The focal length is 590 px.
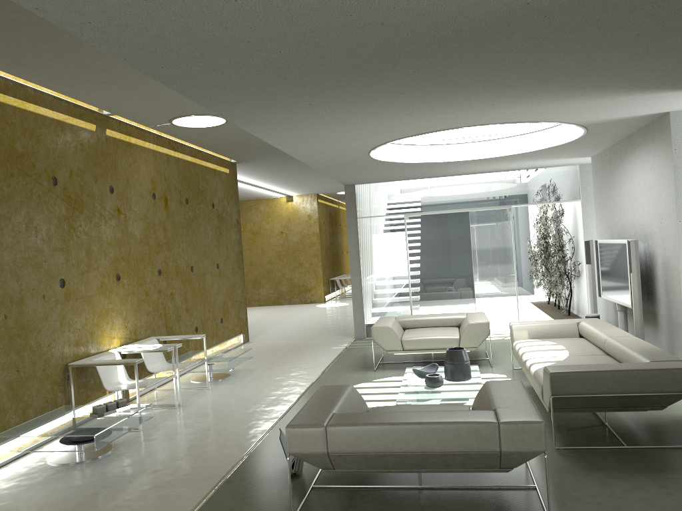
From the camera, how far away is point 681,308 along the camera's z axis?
5.78 metres

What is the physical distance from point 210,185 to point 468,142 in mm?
4182

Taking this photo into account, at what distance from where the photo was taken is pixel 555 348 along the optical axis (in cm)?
600

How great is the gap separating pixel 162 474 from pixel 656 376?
3684 mm

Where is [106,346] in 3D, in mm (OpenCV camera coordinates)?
(-2552, 995, 6420)

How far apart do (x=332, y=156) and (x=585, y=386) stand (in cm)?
392

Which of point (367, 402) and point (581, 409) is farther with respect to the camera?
point (367, 402)

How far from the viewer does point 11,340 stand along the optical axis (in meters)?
5.05

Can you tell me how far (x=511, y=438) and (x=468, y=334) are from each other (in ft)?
13.5

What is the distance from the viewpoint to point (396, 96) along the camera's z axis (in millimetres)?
4422

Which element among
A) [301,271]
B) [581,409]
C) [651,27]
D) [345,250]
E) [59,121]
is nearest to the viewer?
[651,27]

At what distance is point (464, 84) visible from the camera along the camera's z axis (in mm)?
4216

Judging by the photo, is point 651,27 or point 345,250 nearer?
point 651,27

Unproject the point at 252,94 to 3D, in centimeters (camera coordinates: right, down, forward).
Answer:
(-61, -111, 407)

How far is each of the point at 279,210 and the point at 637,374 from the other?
14.4 m

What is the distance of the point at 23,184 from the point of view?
5.32m

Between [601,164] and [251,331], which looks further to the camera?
[251,331]

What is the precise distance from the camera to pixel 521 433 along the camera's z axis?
3242mm

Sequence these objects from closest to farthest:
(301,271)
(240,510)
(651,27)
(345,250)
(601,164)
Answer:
(651,27) < (240,510) < (601,164) < (301,271) < (345,250)

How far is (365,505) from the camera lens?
3.65 meters

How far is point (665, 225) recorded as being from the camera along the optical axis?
6066mm

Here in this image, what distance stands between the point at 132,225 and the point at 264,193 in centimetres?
952

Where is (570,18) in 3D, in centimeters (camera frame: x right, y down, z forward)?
(119, -123, 306)
